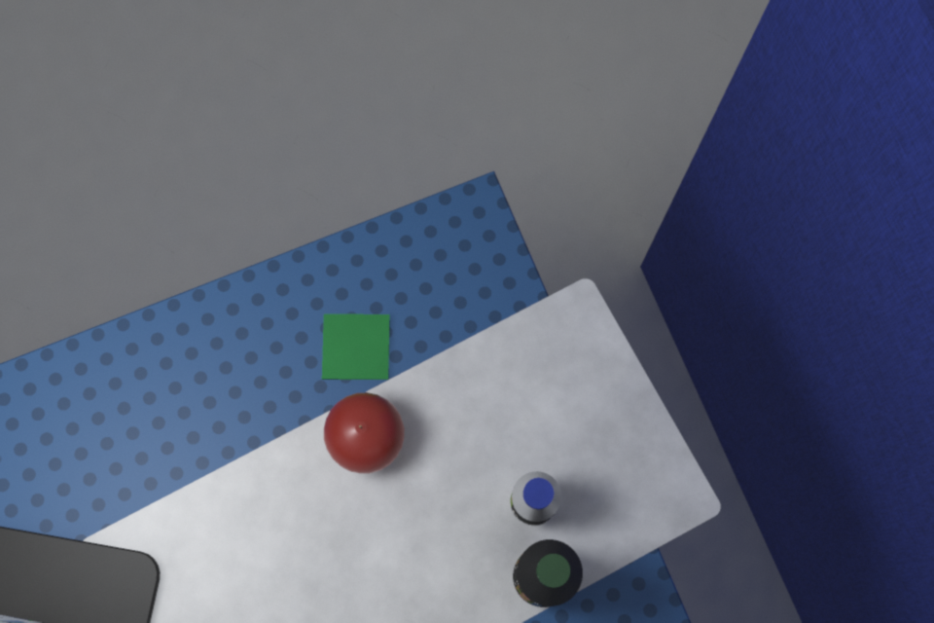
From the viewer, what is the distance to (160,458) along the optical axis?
140.3cm

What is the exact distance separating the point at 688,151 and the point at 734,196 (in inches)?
28.84

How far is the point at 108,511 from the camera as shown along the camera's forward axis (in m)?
1.39

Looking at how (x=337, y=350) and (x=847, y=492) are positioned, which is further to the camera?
(x=847, y=492)

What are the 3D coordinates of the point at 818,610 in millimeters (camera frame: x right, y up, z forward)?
(557, -474, 2085)

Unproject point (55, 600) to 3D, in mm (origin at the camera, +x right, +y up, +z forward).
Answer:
(-424, -298, 1359)

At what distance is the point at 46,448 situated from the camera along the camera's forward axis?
55.34 inches

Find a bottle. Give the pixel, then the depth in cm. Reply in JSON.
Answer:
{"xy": [548, 573], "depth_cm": 119.6}

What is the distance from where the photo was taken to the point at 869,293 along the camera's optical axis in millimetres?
1387

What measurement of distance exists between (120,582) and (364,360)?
34.2 centimetres

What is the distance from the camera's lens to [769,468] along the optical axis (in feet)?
6.71

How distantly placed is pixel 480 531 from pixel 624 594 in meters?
0.16

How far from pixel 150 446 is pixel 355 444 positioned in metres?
0.24

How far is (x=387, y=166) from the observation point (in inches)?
94.70

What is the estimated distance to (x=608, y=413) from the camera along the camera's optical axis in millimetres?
1412

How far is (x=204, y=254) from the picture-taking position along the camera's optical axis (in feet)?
7.77

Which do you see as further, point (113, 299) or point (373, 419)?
point (113, 299)

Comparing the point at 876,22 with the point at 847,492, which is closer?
the point at 876,22
